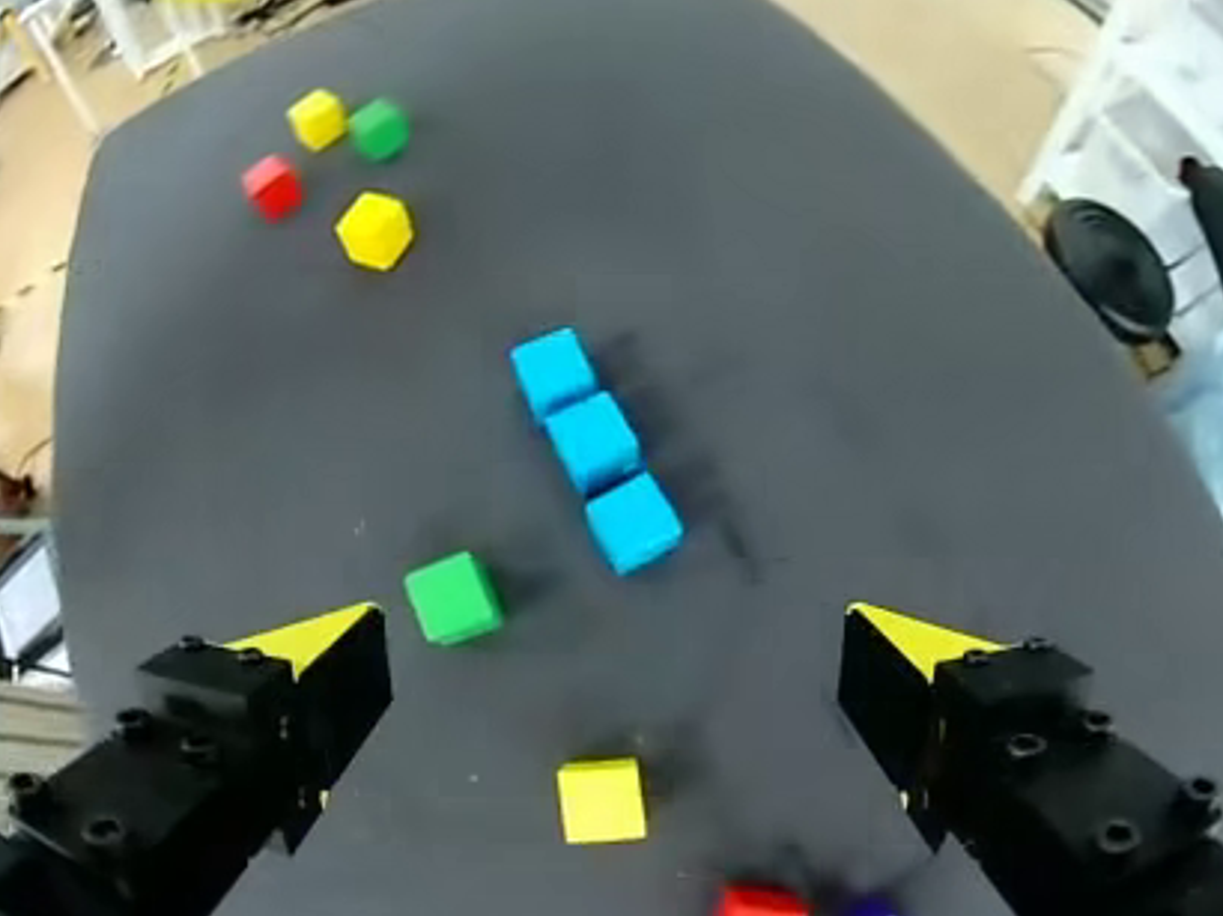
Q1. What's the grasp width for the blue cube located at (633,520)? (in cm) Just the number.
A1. 3

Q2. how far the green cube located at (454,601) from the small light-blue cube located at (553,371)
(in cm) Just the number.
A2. 11

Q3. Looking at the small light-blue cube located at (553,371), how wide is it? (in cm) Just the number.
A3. 3

